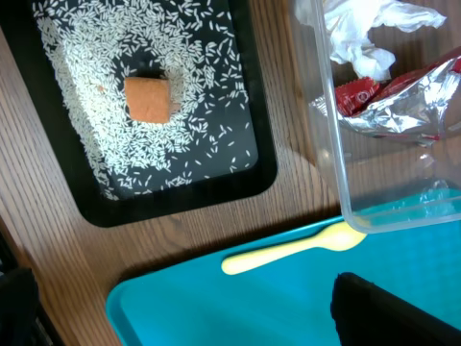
**What's the horizontal offset of the black tray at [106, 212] from the tool tip in this view? Reply in plain English.**
8.0 cm left, roughly.

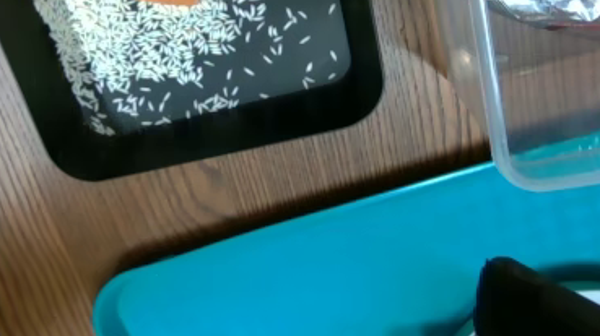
**What's the horizontal offset of the black tray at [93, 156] from the tool tip in this view? Reply in plain English.**
8.0 cm left, roughly.

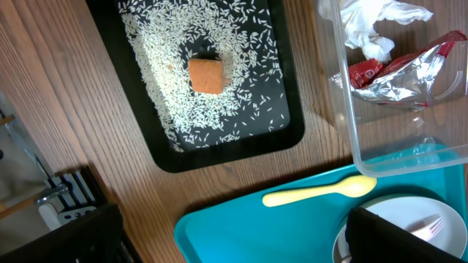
**What's the horizontal offset of the black tray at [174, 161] from the tool tip in this view? Reply in plain English.**
8.0 cm left, roughly.

